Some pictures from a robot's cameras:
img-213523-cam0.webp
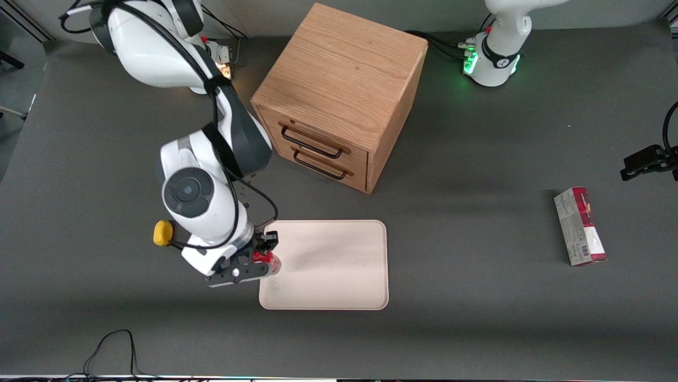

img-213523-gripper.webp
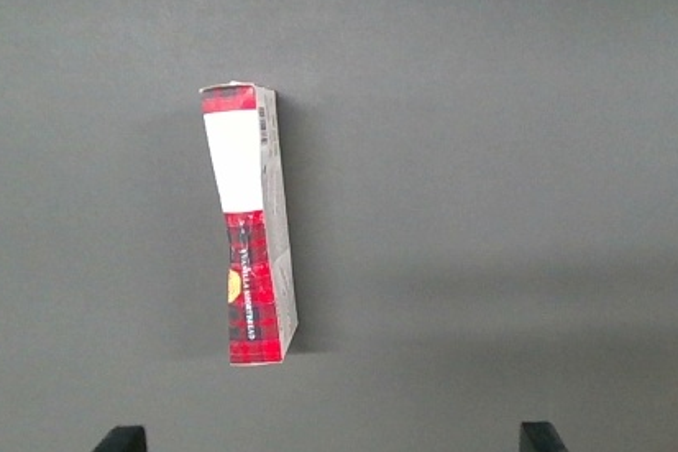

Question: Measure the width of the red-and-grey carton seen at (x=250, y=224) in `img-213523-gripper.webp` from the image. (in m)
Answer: 0.045 metres

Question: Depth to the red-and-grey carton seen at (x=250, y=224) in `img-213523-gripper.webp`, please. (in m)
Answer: 0.489 metres

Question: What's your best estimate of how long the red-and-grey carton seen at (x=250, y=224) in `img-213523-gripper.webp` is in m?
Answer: 0.219 metres

